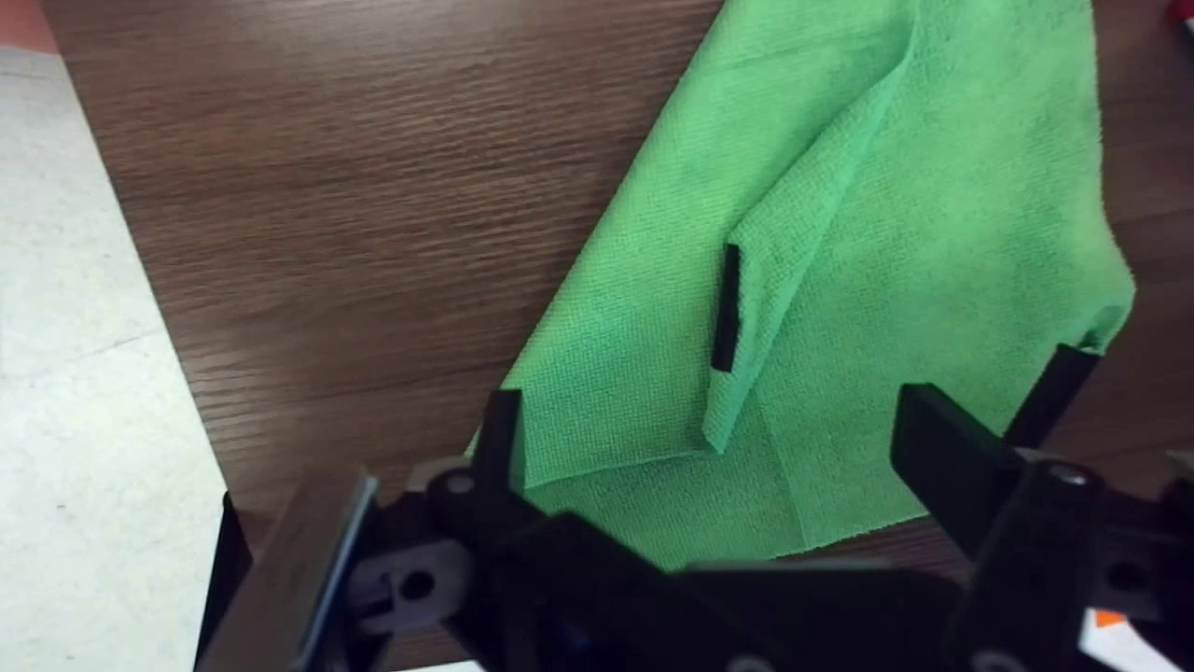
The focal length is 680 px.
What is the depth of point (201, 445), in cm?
110.1
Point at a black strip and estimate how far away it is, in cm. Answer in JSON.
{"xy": [728, 304], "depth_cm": 27.8}
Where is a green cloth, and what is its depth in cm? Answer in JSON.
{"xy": [872, 146], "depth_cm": 26.2}
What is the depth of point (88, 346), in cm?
103.9
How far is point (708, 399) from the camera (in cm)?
29.3
